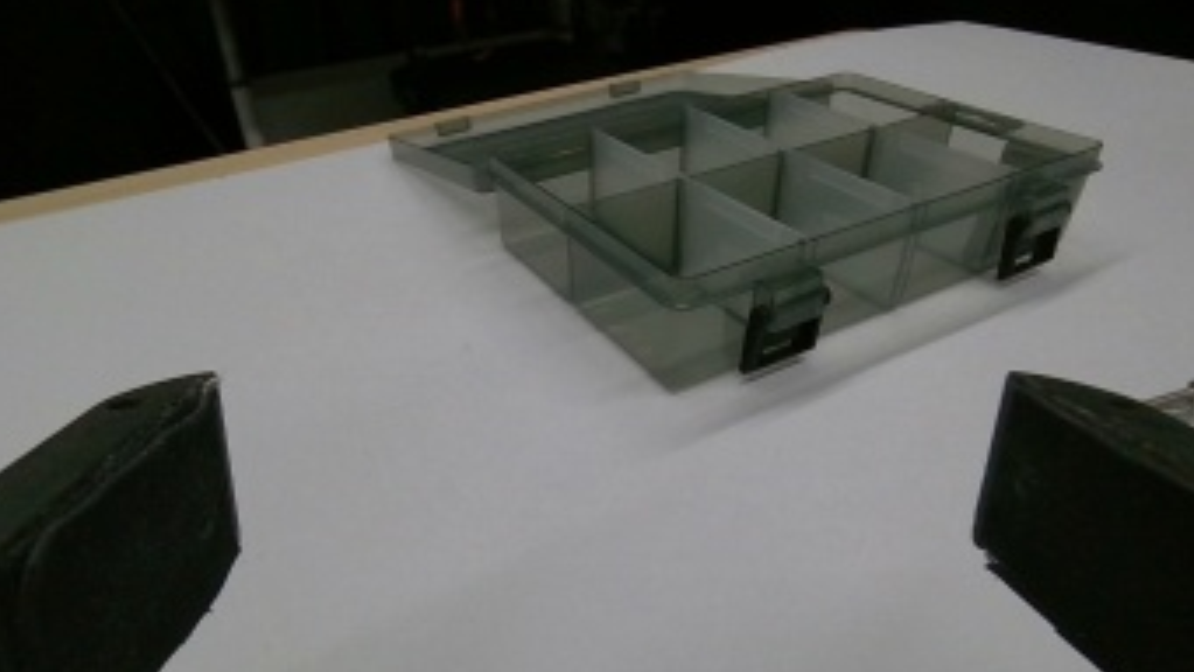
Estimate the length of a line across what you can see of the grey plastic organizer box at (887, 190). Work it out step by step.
Physical size: about 21.6 cm
Endpoints: (523, 260), (1097, 151)
Size in pixels = sqrt((1097 - 523)^2 + (260 - 151)^2) = 584 px
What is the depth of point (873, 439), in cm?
21.9
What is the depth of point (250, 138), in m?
1.623
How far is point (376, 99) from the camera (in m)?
1.610
